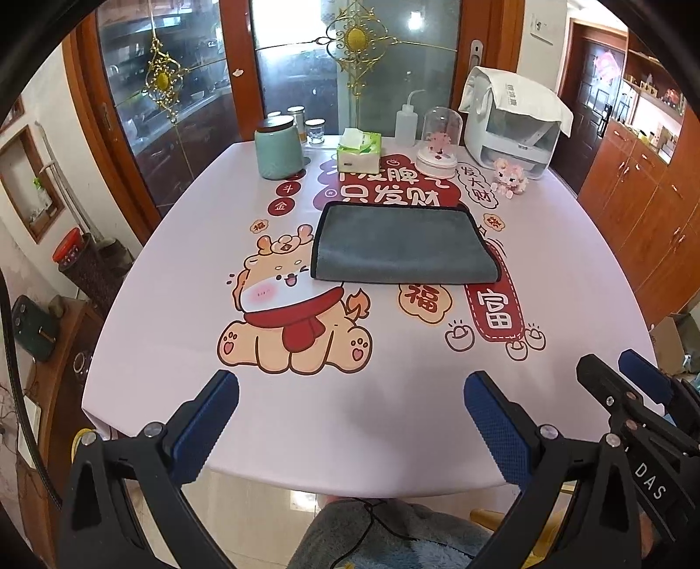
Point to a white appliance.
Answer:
(512, 127)

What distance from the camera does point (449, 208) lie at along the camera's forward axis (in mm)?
487

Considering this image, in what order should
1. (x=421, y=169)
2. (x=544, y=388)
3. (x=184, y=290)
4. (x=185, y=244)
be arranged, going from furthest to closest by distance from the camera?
(x=421, y=169), (x=185, y=244), (x=184, y=290), (x=544, y=388)

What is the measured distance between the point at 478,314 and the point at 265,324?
0.31 metres

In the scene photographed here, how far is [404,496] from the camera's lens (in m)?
0.23

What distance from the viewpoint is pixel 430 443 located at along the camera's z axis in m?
0.27

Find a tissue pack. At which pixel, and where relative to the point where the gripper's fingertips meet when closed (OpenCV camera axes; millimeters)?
(359, 151), offset (25, -362, 415)

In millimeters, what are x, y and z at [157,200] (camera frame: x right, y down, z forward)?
(-962, -483, 1047)

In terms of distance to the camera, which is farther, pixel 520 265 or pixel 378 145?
pixel 378 145

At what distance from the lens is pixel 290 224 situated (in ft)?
1.59

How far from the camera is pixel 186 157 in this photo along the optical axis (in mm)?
873

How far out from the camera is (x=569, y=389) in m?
0.28

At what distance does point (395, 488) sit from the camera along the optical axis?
0.24m

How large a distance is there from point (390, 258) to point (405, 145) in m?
0.50

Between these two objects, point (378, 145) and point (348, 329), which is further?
point (378, 145)

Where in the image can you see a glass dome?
(439,142)

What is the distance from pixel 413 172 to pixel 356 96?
1.163 ft

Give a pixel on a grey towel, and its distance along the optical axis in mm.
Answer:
[400,243], 433 mm

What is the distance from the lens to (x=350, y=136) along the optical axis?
0.58 metres

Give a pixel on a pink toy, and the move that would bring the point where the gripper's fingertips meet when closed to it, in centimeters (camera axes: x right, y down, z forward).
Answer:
(509, 174), offset (39.0, -32.7, 38.5)

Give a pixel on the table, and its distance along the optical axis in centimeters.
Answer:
(568, 306), 36.9 centimeters

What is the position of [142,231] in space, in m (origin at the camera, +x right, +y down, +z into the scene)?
(-1.096, -0.344, 1.096)

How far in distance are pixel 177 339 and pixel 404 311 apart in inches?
13.37
